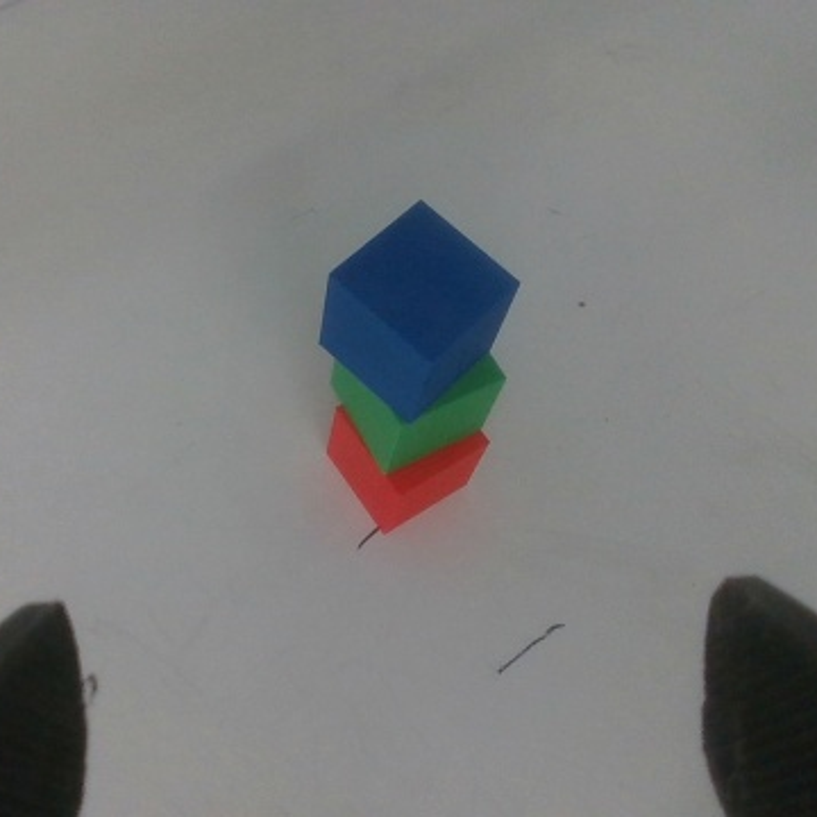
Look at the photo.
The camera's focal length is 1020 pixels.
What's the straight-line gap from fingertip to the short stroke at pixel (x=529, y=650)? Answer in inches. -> 14.0 inches.
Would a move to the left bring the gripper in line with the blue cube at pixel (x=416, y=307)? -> No.
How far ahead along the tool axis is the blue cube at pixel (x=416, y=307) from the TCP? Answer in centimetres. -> 24.7 centimetres.
